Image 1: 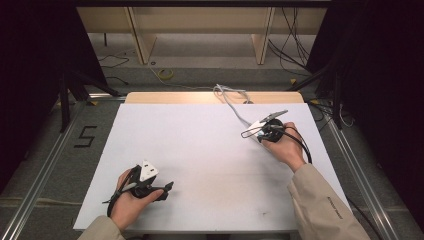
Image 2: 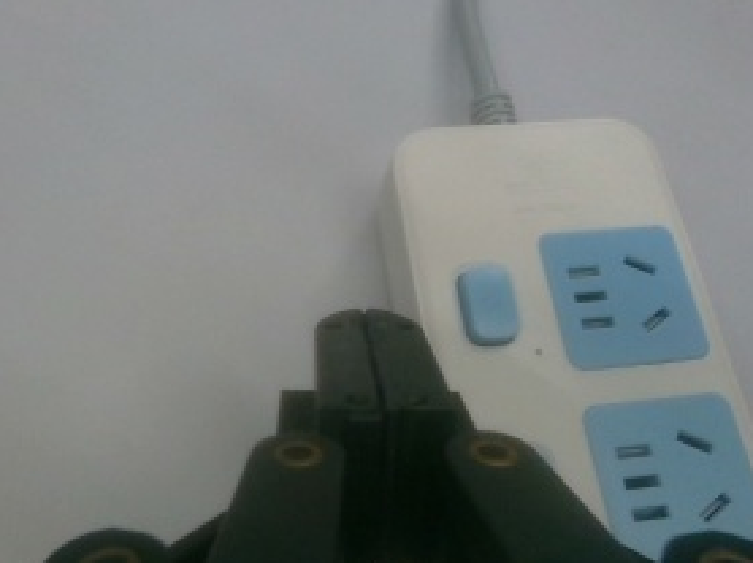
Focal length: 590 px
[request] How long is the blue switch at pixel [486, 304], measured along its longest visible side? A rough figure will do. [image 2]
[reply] 2 centimetres
